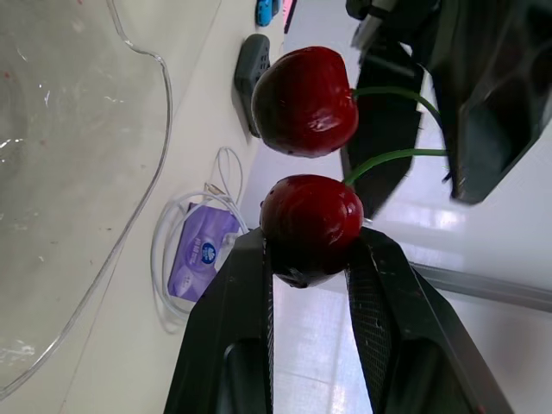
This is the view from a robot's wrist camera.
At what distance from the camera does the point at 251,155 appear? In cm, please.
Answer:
approx. 67.3 cm
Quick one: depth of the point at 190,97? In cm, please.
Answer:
approx. 36.5 cm
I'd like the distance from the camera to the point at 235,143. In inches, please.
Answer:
approx. 22.2 in
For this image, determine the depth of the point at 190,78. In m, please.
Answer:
approx. 0.355 m
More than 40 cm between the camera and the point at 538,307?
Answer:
yes
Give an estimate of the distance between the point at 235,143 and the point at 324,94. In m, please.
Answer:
approx. 0.492 m
